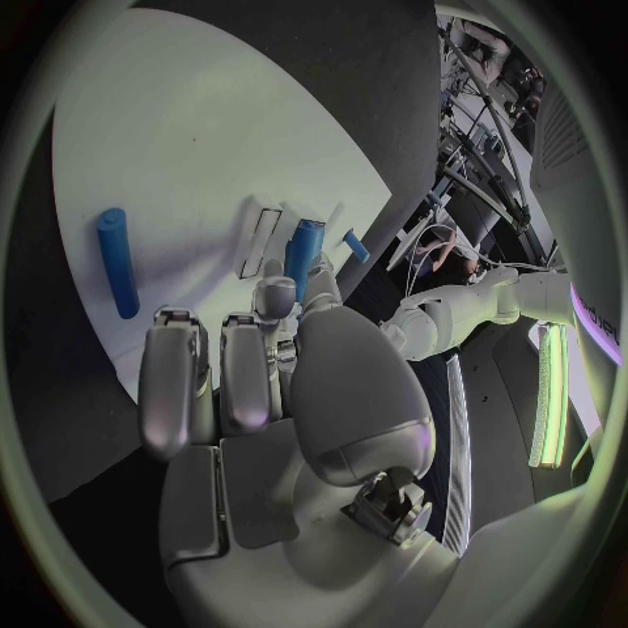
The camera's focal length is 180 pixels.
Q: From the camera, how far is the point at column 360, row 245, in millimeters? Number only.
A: 234
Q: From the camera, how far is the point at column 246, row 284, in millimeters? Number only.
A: 174
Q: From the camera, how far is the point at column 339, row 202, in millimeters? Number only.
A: 185
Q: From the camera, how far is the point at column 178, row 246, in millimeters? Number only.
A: 89
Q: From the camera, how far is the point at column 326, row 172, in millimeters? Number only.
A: 138
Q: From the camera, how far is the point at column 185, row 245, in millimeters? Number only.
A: 92
